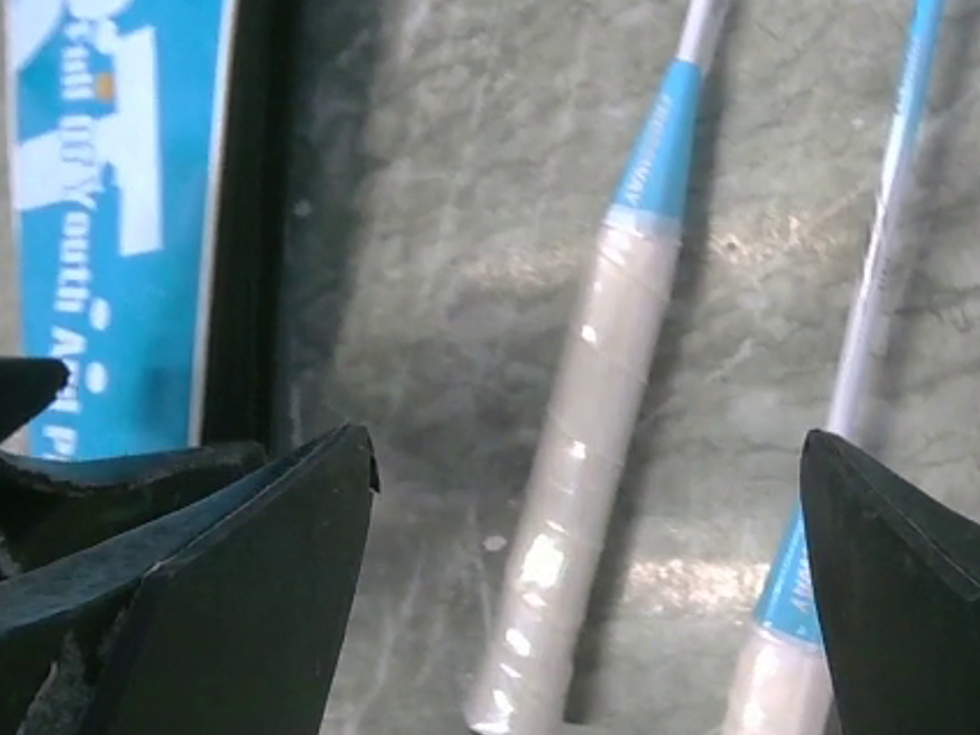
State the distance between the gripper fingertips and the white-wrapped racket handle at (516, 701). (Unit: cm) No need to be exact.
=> about 15 centimetres
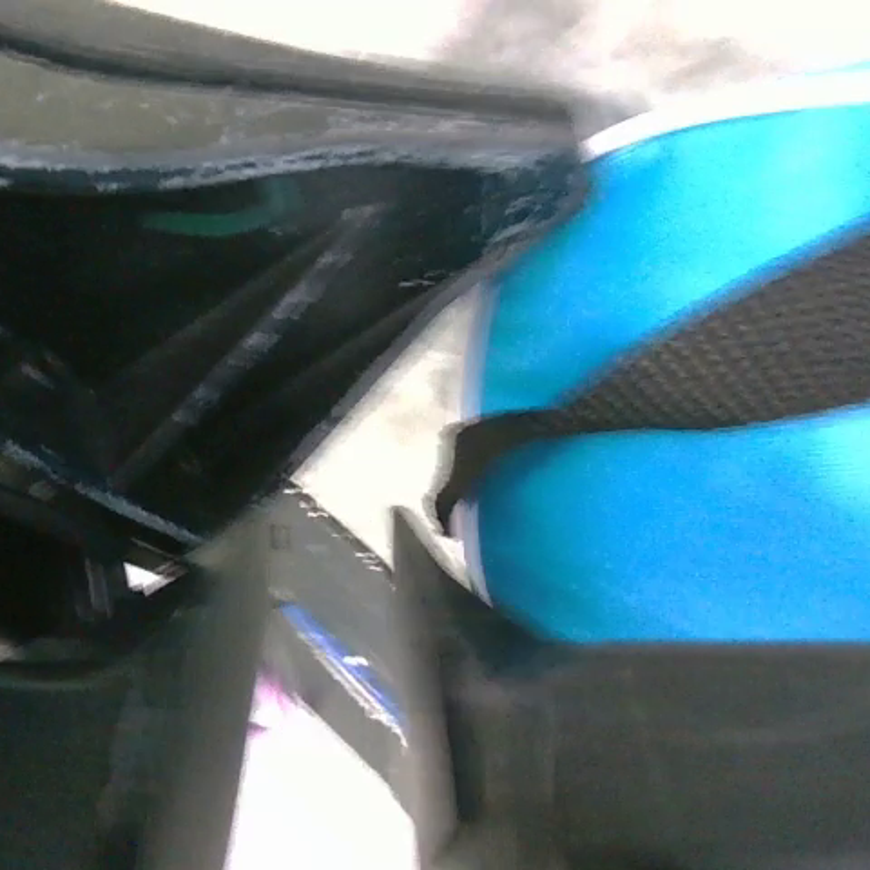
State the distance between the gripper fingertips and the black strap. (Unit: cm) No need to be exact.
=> about 9 centimetres
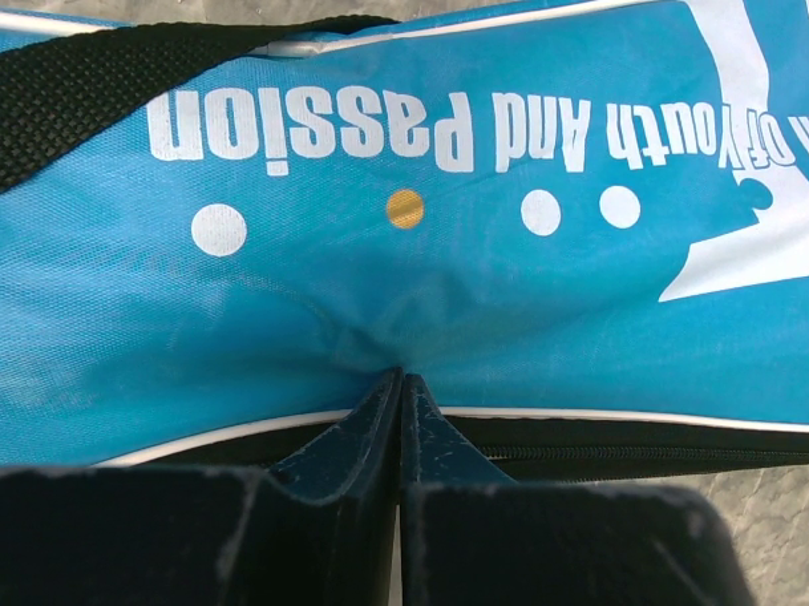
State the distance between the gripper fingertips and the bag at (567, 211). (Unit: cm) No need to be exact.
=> about 7 centimetres
